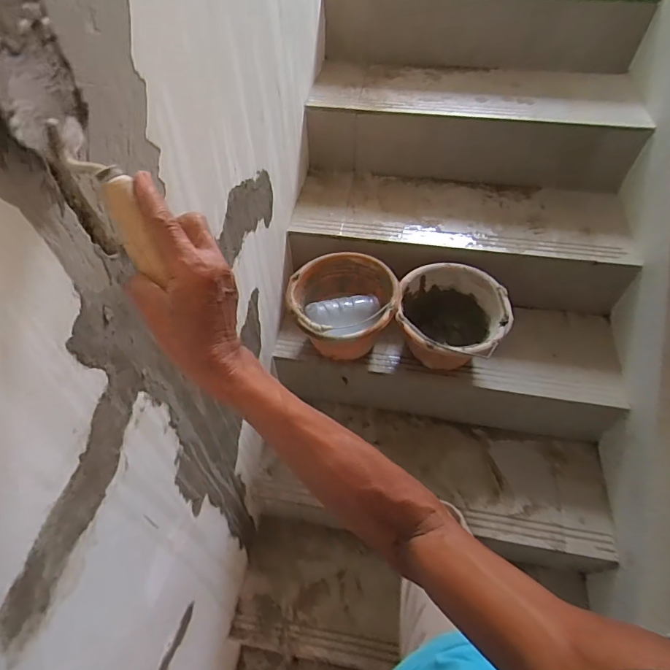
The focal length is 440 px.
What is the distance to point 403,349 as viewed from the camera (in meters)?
1.06

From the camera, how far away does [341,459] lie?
0.37m

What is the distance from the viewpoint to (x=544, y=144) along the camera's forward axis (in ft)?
3.72

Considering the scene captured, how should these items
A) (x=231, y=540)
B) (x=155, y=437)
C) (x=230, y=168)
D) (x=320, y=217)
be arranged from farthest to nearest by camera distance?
1. (x=320, y=217)
2. (x=231, y=540)
3. (x=230, y=168)
4. (x=155, y=437)

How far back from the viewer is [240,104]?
2.270 ft

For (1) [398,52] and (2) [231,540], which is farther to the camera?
(1) [398,52]

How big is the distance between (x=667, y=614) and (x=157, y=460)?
96.4 centimetres

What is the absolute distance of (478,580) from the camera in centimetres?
30.2

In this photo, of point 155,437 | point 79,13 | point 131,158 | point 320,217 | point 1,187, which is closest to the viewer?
point 1,187

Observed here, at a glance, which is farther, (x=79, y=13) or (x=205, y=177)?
(x=205, y=177)

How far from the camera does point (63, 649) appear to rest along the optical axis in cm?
43.3

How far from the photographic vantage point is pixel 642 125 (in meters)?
1.00

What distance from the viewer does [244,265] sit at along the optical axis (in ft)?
2.65

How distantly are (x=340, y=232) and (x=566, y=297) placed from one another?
1.960 ft

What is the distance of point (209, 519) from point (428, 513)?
0.54 m

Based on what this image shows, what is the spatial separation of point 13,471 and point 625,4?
4.834ft

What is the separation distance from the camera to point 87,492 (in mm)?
439

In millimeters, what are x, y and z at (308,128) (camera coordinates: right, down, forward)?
(-71, -547, 1172)

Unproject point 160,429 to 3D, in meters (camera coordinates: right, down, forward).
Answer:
(-0.226, 0.123, 0.573)

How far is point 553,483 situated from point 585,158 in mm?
785

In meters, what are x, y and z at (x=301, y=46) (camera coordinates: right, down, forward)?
(-0.076, -0.650, 0.993)

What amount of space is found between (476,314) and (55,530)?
0.86 m

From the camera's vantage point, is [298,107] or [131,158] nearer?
[131,158]
